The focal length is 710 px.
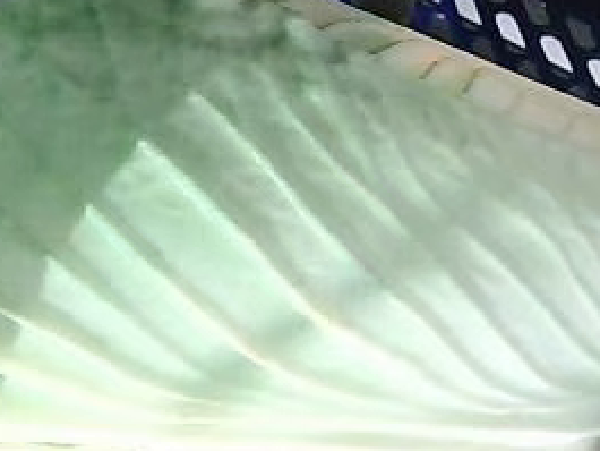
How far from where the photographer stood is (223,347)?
97mm

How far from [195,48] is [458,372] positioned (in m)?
0.06

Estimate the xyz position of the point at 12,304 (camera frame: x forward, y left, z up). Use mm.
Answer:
(87, 37, -10)

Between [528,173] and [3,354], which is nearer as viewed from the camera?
[3,354]

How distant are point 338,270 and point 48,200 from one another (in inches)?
1.61

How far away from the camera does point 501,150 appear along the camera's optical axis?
4.60 inches

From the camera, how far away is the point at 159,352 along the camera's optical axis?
3.72 inches

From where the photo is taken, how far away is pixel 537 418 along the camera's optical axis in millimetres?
117

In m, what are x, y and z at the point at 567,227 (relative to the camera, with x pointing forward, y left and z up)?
(0.115, -0.041, 0.000)

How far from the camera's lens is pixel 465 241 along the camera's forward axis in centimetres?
11.0

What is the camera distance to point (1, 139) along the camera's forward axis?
0.09 metres

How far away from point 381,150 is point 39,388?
0.193 feet

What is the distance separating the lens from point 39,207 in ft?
0.29

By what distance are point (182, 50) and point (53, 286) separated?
1.45 inches

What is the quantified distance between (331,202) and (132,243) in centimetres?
2.9

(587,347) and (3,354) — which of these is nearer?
(3,354)

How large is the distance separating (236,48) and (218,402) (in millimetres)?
50

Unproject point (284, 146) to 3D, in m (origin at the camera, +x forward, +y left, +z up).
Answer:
(0.101, 0.002, 0.011)

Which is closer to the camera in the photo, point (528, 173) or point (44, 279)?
point (44, 279)

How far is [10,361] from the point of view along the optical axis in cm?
8.8

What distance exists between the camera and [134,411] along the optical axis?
0.10 m
